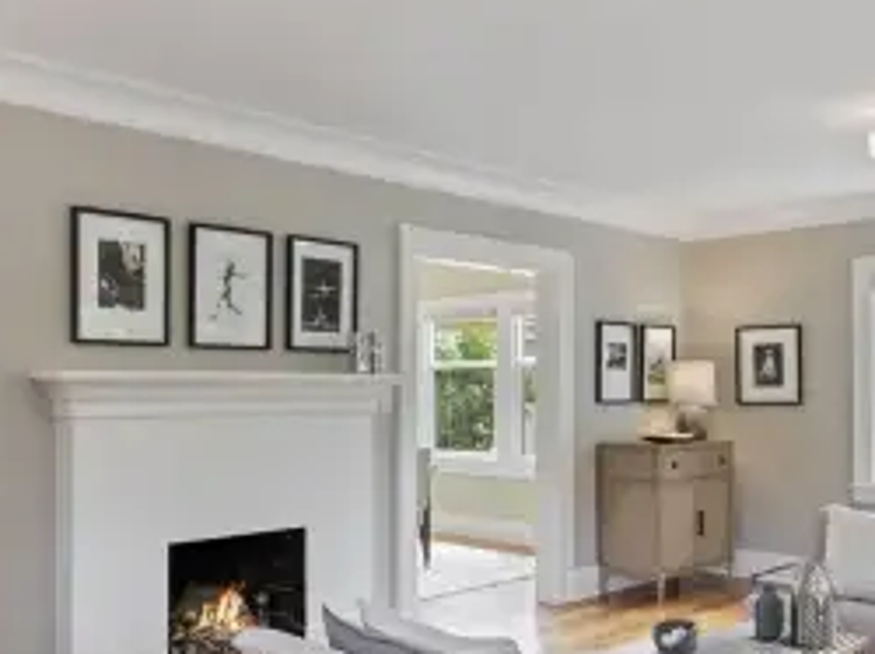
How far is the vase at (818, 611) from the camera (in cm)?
360.9
